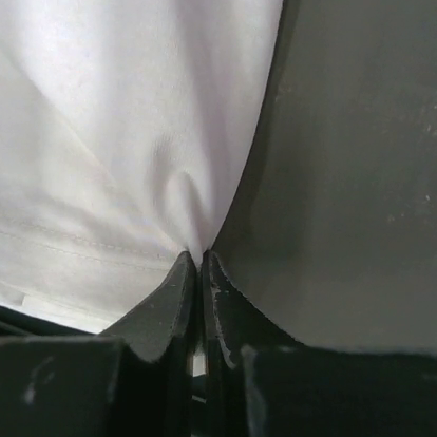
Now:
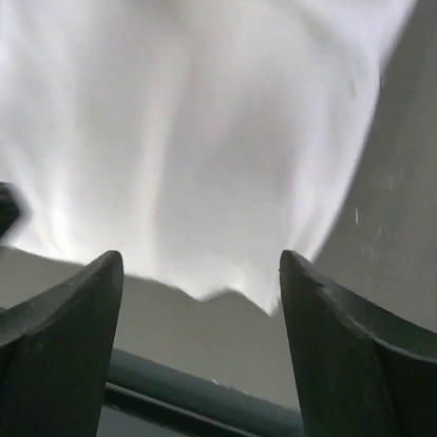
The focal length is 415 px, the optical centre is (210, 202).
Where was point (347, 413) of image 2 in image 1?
on the gripper
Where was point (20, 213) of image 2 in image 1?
moved
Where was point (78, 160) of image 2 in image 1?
out of view
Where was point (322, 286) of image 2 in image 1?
on the gripper
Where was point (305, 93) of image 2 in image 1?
out of view
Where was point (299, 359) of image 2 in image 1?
on the gripper
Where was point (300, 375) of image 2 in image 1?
on the gripper
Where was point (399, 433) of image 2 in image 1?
on the gripper
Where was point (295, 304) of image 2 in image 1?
on the gripper
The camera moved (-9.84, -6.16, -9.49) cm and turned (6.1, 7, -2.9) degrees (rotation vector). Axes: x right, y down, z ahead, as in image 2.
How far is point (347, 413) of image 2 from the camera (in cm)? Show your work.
Match in image 1: it moves with the camera, so can't triangulate
Depth ≈ 7.7 cm
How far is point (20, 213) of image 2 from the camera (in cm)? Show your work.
Match in image 1: it moved, so can't triangulate
Depth ≈ 11.6 cm
